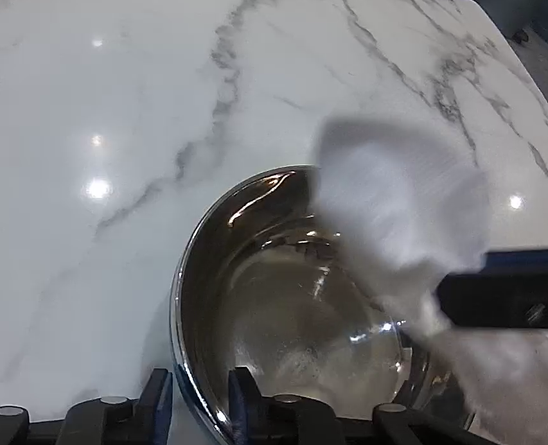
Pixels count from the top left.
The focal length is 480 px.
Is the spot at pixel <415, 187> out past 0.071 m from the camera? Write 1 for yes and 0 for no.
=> 1
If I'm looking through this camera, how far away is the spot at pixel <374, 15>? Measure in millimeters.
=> 429 mm
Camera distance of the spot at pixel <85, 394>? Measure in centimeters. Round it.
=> 18 cm
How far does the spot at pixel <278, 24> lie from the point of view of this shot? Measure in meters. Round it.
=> 0.36 m
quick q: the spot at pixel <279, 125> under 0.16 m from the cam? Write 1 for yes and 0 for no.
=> 0
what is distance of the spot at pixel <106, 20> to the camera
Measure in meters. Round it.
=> 0.30 m
